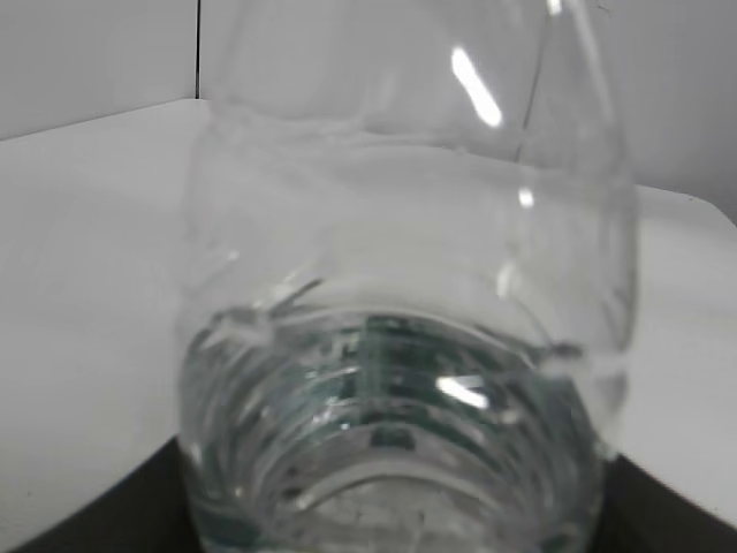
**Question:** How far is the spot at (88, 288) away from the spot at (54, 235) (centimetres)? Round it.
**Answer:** 7 centimeters

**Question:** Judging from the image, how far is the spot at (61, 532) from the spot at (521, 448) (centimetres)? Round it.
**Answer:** 8 centimeters

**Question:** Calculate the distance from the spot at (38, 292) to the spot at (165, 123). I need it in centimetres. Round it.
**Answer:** 36 centimeters

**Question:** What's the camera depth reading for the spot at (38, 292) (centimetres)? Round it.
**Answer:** 26 centimeters

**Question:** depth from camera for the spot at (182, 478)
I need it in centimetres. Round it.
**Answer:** 8 centimeters

